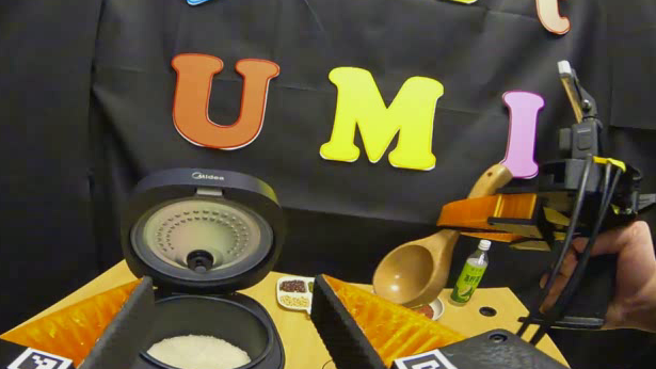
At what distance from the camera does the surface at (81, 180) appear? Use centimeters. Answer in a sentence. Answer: Its depth is about 83.4cm.
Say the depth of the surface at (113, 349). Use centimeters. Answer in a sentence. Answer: It's roughly 8.3cm from the lens.
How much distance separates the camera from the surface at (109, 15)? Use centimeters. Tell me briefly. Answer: 76.2cm or so.
